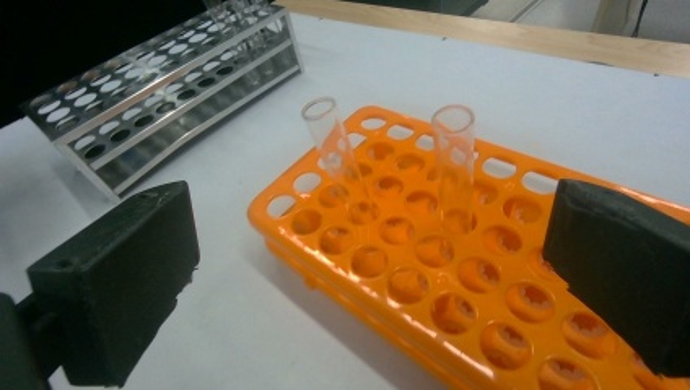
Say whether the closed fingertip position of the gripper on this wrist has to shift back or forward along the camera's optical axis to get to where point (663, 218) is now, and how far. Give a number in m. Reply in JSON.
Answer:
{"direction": "back", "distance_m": 0.047}

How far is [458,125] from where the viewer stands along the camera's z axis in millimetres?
135

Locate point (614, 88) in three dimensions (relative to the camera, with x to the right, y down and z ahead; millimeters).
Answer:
(228, -90, 296)

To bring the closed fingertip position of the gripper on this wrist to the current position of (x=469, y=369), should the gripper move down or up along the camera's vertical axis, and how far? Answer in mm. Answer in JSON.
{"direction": "down", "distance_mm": 60}

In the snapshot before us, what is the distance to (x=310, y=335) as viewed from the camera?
7.96 inches

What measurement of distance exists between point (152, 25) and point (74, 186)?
17.84 inches

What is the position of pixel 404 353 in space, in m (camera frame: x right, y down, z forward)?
(0.029, 0.077, 0.170)

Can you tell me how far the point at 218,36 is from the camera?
1.110 feet

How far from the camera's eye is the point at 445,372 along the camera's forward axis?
0.506 ft

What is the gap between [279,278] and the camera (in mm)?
232

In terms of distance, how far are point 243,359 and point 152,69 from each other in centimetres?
26.3

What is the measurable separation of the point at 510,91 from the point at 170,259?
0.33 metres

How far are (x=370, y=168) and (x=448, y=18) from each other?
372 millimetres

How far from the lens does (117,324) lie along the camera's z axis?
0.06 m

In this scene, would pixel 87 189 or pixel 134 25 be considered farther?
pixel 134 25

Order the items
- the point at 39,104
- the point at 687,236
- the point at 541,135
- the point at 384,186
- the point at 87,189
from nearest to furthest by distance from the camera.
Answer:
the point at 687,236, the point at 384,186, the point at 541,135, the point at 39,104, the point at 87,189

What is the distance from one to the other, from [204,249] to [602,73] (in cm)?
36.8

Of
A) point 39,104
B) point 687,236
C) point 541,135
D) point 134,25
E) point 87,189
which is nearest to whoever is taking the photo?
point 687,236

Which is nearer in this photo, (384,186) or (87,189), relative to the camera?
(384,186)

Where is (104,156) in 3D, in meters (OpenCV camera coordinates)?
(-0.198, -0.031, 0.290)

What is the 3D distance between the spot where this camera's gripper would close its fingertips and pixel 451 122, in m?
0.05

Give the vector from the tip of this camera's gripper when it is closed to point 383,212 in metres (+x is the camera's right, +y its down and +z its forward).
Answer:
(0.012, 0.003, 0.078)

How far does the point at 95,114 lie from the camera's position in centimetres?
27.7

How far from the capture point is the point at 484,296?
15.0 cm

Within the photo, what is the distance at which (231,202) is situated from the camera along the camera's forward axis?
287mm

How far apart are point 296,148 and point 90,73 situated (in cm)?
21.0

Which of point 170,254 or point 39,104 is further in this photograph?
point 39,104
